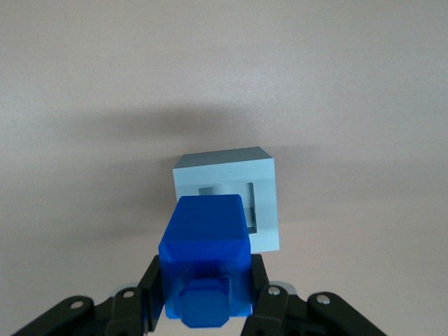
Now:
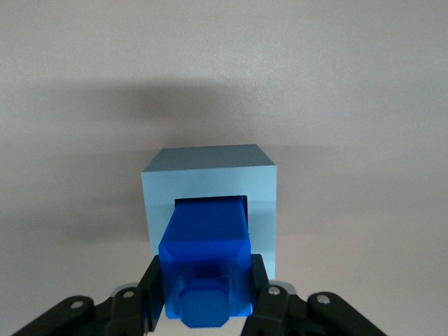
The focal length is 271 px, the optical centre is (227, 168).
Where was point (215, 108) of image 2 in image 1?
[224, 119]
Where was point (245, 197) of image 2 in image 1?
[251, 184]
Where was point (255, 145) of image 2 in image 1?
[258, 147]
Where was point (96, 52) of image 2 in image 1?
[130, 82]
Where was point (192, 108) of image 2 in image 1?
[205, 121]
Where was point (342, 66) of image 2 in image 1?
[324, 80]
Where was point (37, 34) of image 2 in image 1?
[86, 72]
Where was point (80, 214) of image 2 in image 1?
[119, 212]
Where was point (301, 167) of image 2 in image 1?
[297, 163]
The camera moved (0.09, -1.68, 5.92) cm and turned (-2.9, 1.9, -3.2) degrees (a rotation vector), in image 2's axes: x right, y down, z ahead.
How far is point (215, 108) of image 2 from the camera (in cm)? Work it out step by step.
In image 1: (224, 119)
Lens distortion: small
Corrected for the turn = (224, 119) rotated by (2.9, -1.9, 3.2) degrees = (218, 104)
Shift in y = 104 - 108 = -4 px, too small to triangulate
Depth by eye ≈ 24.6 cm
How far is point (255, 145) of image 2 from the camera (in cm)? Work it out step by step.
In image 1: (258, 147)
Lens distortion: small
Corrected for the turn = (258, 147) rotated by (2.9, -1.9, 3.2) degrees = (251, 135)
Shift in y = 135 - 145 = -10 px
Pixels from centre = 135 - 168 = -33 px
Depth = (focal length × move down - pixels from centre × move ahead) / shift = (271 × (-1.68) - (-33) × 5.92) / (-10) = (-455.28 - (-195.36)) / (-10) = -259.92 / (-10) = 26.0 cm
